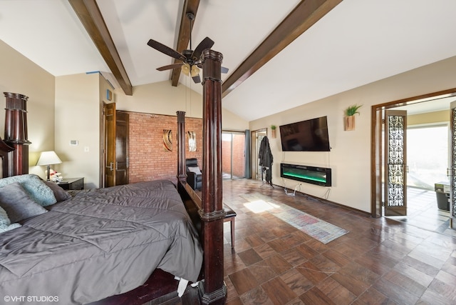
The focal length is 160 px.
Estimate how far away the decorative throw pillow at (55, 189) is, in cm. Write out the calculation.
Opposite edges: (43, 180), (58, 202)
True span ≈ 32.7 cm
Span in pixels = √((58 - 43)² + (202 - 180)²) = 27 px
Depth = focal length × true span / span in pixels = 160 × 32.7 / 27 = 193.8 cm
